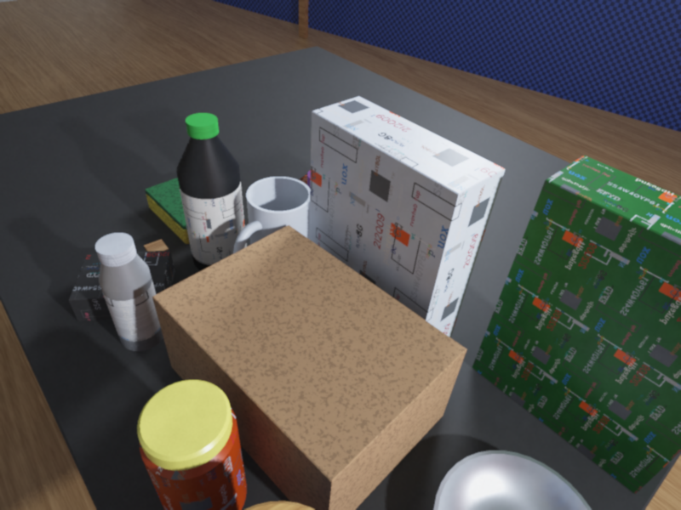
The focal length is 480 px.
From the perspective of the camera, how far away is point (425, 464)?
40.5 cm

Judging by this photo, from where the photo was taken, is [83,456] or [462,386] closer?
[83,456]

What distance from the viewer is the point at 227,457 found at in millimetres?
305

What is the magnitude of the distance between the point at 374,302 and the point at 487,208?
119 millimetres

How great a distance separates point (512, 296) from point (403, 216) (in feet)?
0.38

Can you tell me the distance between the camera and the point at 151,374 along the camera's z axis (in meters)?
0.46

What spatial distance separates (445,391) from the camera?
0.40m

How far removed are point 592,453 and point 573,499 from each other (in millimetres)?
62

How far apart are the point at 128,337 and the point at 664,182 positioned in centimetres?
247.2

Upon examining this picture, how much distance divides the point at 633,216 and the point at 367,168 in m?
0.19

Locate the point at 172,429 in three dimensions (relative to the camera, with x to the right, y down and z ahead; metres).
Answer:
(-0.101, 0.105, 0.291)

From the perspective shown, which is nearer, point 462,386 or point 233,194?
point 462,386

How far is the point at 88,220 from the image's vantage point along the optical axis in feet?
2.05

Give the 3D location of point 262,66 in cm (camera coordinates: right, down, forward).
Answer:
(-17.1, -41.4, 106.4)

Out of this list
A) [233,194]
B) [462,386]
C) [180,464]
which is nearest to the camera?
[180,464]

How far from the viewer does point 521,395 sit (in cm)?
44.7

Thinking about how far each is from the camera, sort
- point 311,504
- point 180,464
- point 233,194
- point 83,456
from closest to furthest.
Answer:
point 180,464, point 311,504, point 83,456, point 233,194

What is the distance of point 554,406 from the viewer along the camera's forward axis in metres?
0.42

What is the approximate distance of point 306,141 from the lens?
0.82 metres

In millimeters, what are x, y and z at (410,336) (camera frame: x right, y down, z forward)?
(55, 64, 383)

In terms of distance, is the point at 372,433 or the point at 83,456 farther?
the point at 83,456

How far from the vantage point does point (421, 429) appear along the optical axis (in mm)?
405

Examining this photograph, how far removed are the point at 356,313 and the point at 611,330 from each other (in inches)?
7.44
